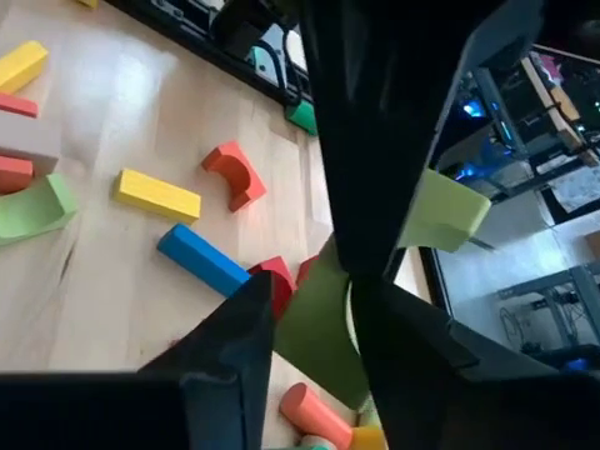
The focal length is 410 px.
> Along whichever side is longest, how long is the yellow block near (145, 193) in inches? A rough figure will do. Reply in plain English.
Approximately 3 inches.
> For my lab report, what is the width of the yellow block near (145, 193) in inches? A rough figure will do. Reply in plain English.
I'd say 1 inch.
